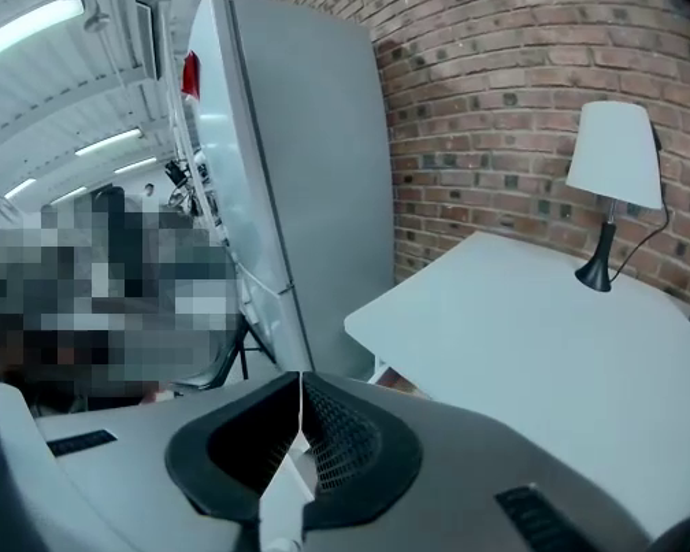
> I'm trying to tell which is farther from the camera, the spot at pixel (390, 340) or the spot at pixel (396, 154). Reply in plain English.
The spot at pixel (396, 154), by depth.
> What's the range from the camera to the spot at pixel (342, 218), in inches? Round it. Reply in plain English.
Close to 25 inches.
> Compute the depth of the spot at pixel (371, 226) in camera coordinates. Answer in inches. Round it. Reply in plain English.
The camera is 29 inches from the spot at pixel (371, 226).
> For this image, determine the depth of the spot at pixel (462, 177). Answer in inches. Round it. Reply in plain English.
The spot at pixel (462, 177) sits about 24 inches away.
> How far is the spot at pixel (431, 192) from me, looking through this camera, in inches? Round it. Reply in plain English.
Close to 28 inches.
